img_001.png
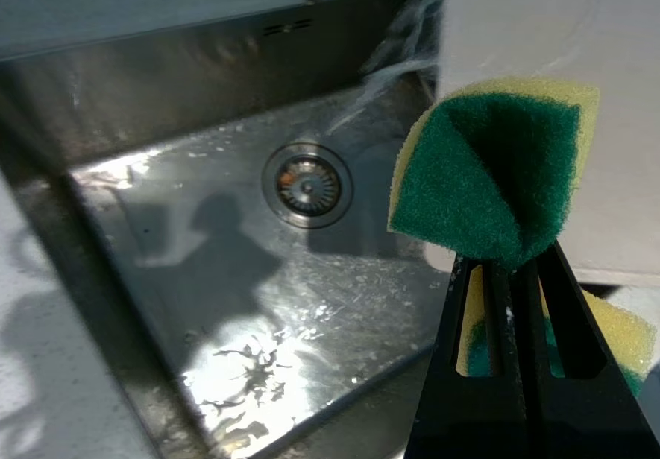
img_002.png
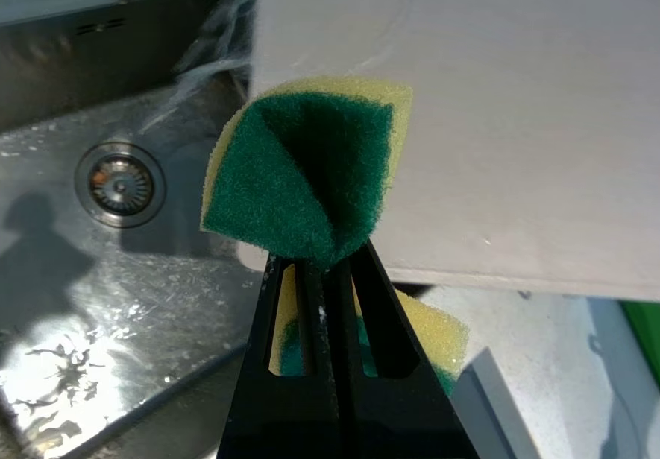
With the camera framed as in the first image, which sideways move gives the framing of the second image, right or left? right
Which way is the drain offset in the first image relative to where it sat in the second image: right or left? right
